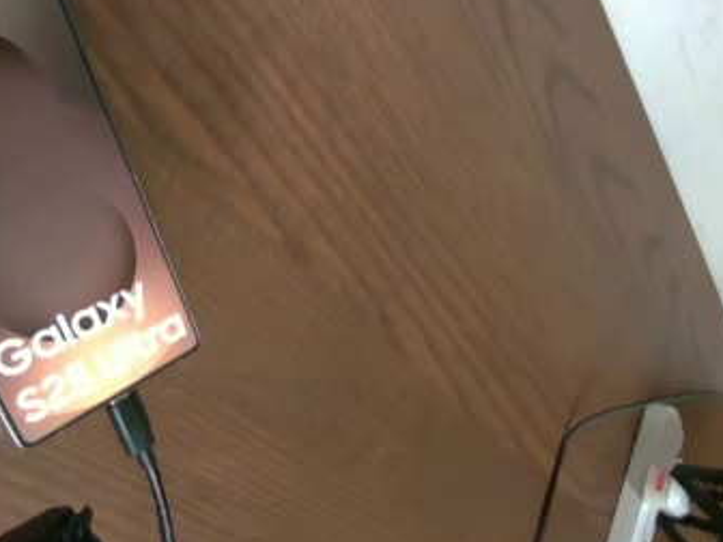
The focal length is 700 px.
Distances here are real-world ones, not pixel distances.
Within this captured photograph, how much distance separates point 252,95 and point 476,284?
8.03 inches

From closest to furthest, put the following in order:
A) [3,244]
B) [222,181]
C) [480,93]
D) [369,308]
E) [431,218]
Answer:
[3,244] → [222,181] → [369,308] → [431,218] → [480,93]

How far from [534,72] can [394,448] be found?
0.280 m

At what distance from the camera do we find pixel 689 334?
78.4cm

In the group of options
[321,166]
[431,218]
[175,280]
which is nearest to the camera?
[175,280]

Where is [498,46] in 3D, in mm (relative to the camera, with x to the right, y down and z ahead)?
(91, -148, 460)

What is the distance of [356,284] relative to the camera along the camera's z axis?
37.7 cm

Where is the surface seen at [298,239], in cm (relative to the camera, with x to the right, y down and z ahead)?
(-3.0, -1.5, 34.7)

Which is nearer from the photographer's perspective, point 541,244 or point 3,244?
point 3,244

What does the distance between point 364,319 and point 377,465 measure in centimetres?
8.7

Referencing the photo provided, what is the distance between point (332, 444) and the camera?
371mm

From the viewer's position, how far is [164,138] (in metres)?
0.293

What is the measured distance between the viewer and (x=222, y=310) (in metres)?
0.317

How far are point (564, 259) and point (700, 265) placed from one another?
1.135ft

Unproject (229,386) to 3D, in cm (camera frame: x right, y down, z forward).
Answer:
(-5.9, 5.2, 32.2)

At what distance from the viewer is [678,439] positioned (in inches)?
26.87

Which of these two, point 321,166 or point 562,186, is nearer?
point 321,166

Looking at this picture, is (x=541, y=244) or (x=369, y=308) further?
(x=541, y=244)

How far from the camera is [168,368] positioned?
300 millimetres

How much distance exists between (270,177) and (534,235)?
24.5cm

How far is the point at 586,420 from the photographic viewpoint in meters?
0.594

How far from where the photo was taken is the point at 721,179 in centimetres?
67.9

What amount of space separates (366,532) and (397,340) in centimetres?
11.1
